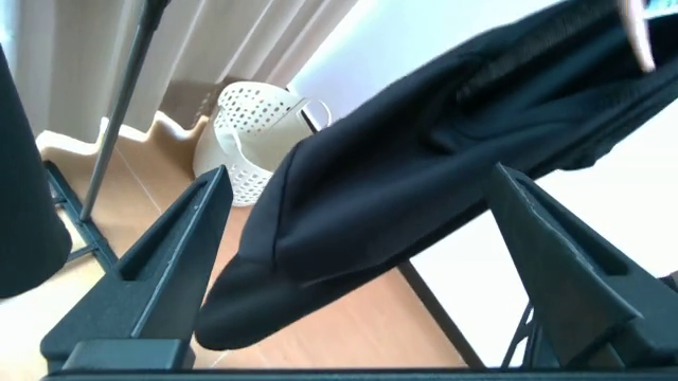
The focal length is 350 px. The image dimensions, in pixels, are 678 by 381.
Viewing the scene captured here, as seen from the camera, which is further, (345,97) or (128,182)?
(345,97)

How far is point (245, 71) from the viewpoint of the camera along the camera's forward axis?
46.07 inches

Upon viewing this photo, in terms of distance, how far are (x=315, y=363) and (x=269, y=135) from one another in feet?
2.87

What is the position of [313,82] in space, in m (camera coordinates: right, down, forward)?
(-0.106, -0.515, 1.627)

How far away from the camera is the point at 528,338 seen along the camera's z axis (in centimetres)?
46.4

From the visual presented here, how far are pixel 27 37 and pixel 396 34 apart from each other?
1.13 m

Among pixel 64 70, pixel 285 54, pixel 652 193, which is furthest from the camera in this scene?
pixel 285 54

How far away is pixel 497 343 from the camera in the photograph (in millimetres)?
1517

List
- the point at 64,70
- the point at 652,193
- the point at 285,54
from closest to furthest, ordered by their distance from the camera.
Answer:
the point at 64,70, the point at 652,193, the point at 285,54

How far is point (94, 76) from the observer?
0.83 meters

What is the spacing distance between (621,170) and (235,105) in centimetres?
128.8

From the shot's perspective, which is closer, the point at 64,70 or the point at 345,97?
the point at 64,70

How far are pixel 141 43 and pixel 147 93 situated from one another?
1.836 feet

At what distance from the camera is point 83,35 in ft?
2.38

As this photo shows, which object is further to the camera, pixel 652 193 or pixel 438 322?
pixel 438 322

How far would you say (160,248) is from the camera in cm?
10.4

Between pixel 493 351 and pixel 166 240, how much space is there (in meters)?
1.78

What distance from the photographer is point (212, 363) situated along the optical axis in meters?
0.99

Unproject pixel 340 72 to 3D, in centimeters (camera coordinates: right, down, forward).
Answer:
(2.2, -52.8, 153.1)

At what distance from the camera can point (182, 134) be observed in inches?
51.84

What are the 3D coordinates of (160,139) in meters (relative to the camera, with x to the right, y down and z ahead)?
(-0.646, -0.191, 1.265)

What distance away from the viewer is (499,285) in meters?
1.42

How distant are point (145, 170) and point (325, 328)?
33.36 inches
